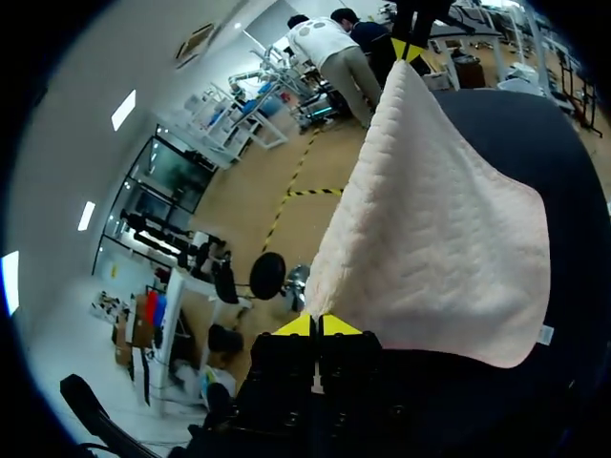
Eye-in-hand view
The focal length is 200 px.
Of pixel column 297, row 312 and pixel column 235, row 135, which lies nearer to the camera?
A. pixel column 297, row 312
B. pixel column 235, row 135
A. pixel column 297, row 312
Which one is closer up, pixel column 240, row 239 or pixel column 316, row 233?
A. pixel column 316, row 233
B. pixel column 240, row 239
A. pixel column 316, row 233
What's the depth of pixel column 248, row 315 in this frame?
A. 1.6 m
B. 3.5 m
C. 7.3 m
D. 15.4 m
A. 1.6 m
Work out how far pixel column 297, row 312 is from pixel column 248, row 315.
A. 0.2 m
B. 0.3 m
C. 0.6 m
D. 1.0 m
C. 0.6 m
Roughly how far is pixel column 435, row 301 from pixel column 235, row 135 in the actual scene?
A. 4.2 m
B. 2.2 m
A. 4.2 m
